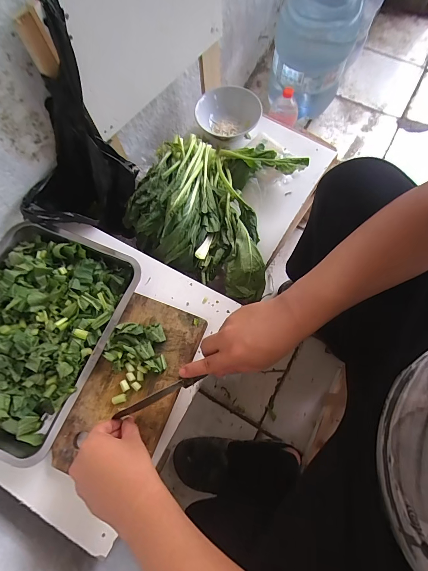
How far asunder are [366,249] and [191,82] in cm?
69.2

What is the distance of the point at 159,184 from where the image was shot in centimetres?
61.9

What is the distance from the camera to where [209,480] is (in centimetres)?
69.8

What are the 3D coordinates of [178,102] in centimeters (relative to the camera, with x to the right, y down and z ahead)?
(-9.4, -48.8, 78.9)

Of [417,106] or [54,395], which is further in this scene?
[417,106]

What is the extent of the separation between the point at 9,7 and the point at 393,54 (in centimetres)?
135.8

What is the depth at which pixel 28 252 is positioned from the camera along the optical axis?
1.689 feet

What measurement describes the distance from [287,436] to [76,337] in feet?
1.88

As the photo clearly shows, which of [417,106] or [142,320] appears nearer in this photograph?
[142,320]

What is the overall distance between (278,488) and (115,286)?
1.721ft

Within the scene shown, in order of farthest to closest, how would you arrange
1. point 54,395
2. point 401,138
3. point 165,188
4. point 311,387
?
point 401,138 > point 311,387 > point 165,188 > point 54,395

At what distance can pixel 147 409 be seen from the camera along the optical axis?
0.45 m

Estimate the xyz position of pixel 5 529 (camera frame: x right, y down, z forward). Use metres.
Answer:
(-0.306, 0.358, 0.436)

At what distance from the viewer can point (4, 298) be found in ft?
1.53

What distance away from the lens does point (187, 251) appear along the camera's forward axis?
0.59m

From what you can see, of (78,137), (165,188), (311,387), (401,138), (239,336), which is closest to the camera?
(239,336)

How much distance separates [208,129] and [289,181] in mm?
232

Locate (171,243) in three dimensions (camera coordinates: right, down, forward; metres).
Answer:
(-0.084, -0.083, 0.585)

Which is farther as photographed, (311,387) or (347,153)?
(347,153)

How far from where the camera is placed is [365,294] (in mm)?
387

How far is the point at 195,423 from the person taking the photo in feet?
2.53

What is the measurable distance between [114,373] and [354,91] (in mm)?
1292

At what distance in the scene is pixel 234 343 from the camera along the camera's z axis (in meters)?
0.37
